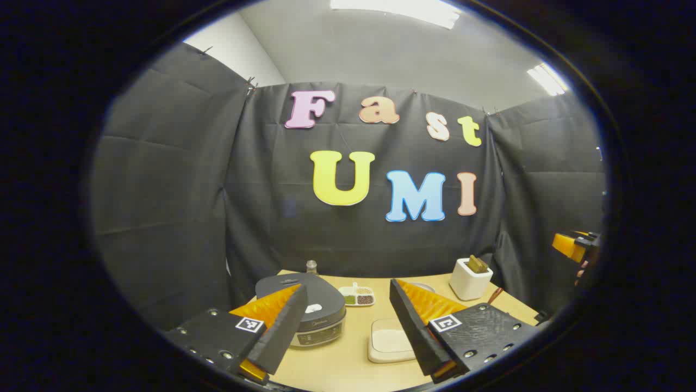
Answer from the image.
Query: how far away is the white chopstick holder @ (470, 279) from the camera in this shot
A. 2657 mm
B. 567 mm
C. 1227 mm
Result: B. 567 mm
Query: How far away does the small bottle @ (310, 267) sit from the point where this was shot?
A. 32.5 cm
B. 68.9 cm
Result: B. 68.9 cm
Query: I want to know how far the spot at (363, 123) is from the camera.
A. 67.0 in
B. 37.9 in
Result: B. 37.9 in
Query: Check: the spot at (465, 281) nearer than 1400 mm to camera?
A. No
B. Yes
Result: B. Yes
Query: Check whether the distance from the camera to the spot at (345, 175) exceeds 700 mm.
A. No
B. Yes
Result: B. Yes
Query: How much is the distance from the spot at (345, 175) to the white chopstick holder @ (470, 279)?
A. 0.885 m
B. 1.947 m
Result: A. 0.885 m
